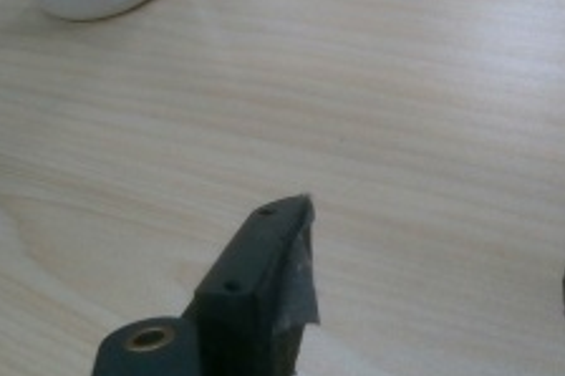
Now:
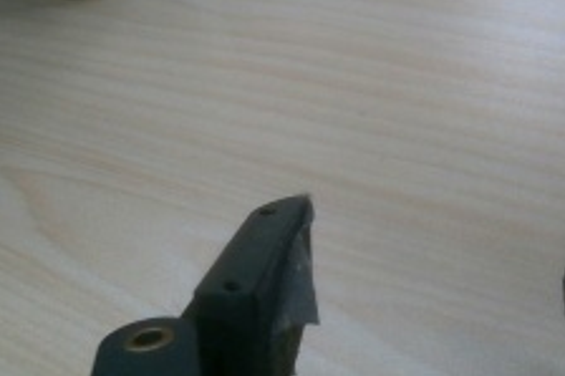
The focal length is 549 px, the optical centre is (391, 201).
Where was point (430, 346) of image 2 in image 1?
[405, 361]
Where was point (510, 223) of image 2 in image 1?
[482, 242]
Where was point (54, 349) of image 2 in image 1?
[43, 370]
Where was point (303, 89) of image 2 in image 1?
[286, 116]
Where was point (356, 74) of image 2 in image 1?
[337, 101]
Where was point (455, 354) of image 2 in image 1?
[429, 368]
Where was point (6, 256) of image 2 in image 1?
out of view
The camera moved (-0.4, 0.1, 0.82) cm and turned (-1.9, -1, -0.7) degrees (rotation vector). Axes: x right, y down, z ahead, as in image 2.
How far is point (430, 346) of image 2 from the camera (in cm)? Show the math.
In image 1: (405, 361)
Lens distortion: small
Without the rotation = (405, 361) rotated by (1.9, 1, 0.7) degrees = (413, 342)
Shift in x = 413 − 430 = -17 px
Pixels from centre = 413 − 391 = 22 px
Depth = (focal length × move right − pixels from centre × move ahead) / shift = (549 × (-0.4) − 22 × 0.82) / (-17) = (-219.6 − 18.04) / (-17) = -237.64 / (-17) = 14.0 cm
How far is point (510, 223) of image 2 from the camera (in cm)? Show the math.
In image 1: (482, 242)
Lens distortion: small
Without the rotation = (482, 242) rotated by (1.9, 1, 0.7) degrees = (491, 225)
Shift in x = 491 − 510 = -19 px
Pixels from centre = 491 − 391 = 100 px
Depth = (focal length × move right − pixels from centre × move ahead) / shift = (549 × (-0.4) − 100 × 0.82) / (-19) = (-219.6 − 82) / (-19) = -301.6 / (-19) = 15.9 cm
